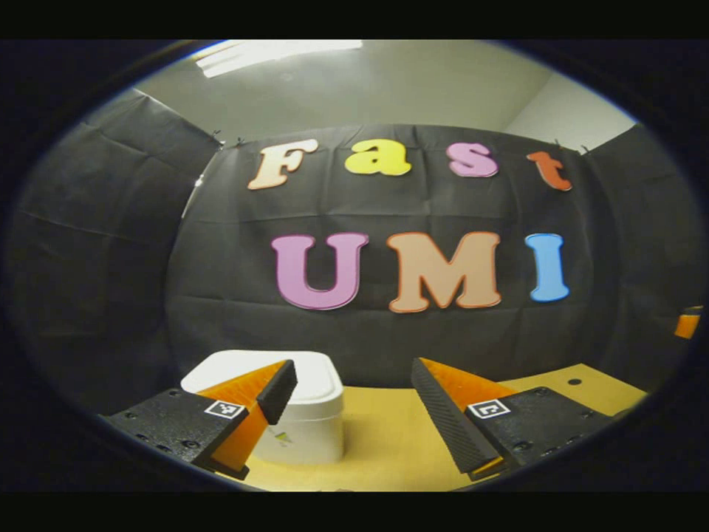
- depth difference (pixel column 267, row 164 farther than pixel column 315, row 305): 13.0 centimeters
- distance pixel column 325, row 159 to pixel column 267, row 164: 25.3 centimeters
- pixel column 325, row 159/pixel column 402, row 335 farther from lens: pixel column 325, row 159
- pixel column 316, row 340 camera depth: 69.5 centimeters
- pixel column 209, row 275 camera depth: 73.2 centimeters
